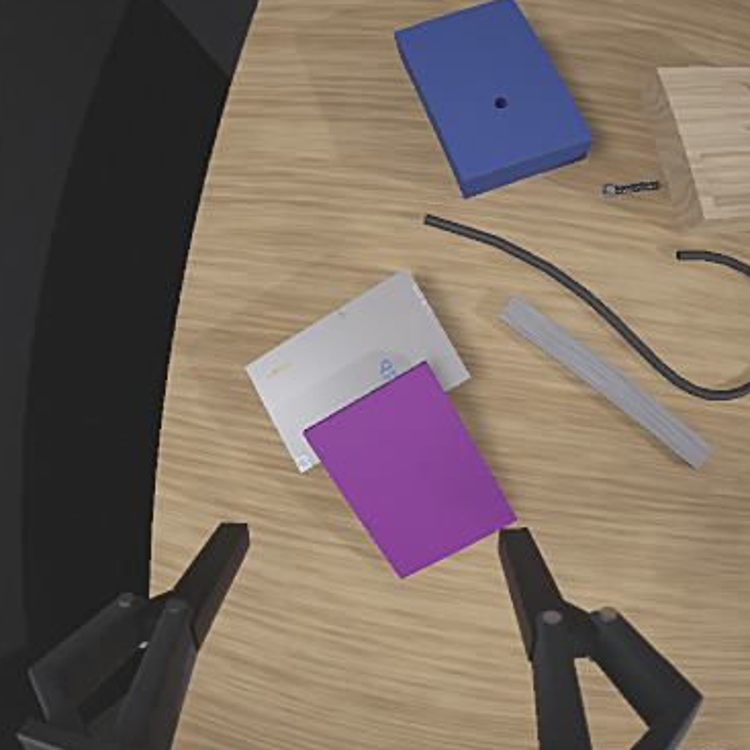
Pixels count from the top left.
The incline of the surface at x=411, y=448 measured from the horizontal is 14 degrees.
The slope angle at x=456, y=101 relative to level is 0 degrees.
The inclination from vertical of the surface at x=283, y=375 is 90 degrees.
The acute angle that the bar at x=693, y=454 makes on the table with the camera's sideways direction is 36 degrees.
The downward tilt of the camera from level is 79 degrees.
